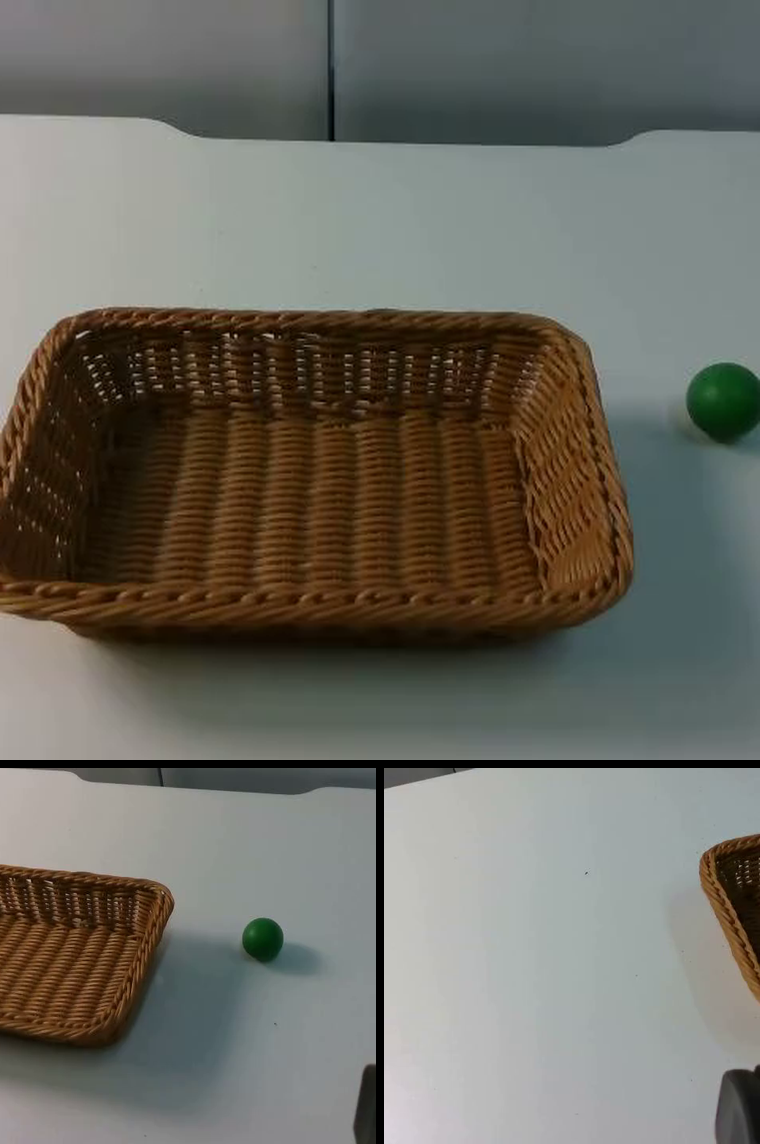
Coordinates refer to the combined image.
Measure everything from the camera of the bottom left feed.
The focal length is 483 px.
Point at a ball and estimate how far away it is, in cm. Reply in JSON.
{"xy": [262, 938], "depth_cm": 49.7}
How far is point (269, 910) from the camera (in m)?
0.570
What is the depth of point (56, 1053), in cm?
46.2
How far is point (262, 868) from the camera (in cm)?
62.3
